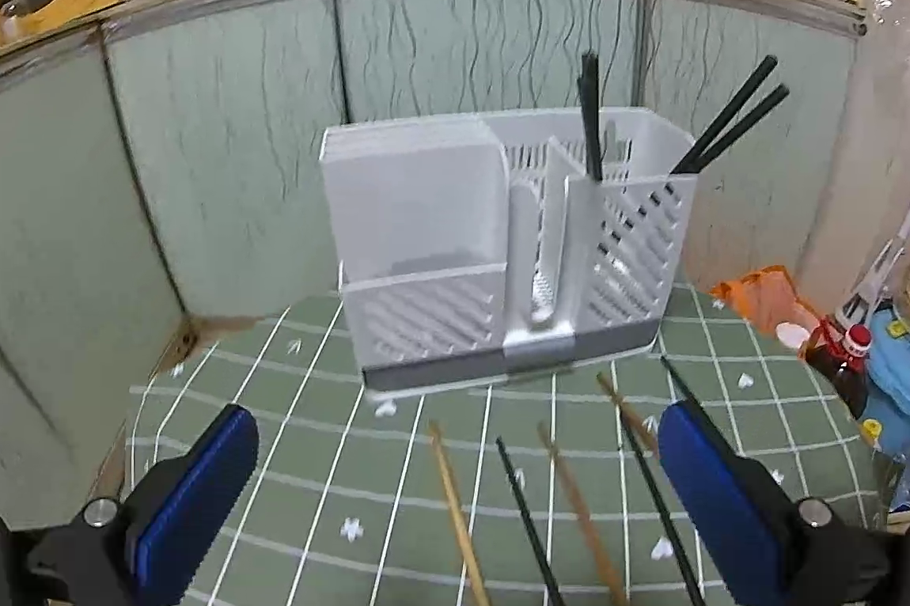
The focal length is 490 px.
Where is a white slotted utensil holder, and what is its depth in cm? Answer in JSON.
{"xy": [503, 258], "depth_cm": 30.5}
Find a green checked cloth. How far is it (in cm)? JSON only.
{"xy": [329, 503], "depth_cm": 28.5}
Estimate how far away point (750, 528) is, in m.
0.064
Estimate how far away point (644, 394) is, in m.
0.351
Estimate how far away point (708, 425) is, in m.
0.092
